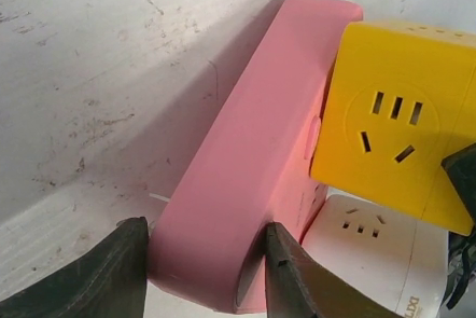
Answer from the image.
If you swept your gaze across the photo from one side edge to the other, which edge, right or left, should you start from to reach the yellow plug located at 432,84 as early as possible? right
Which side edge of the image is the yellow plug located at 432,84 not nearer to than the pink socket strip located at 249,187, left or right? left
If the picture loses rows of pixels from its top, does the pink socket strip located at 249,187 outlast the yellow plug located at 432,84? yes
Which side of the photo, top or bottom, should a crop start from so that the pink socket strip located at 249,187 disappears before the yellow plug located at 432,84? bottom
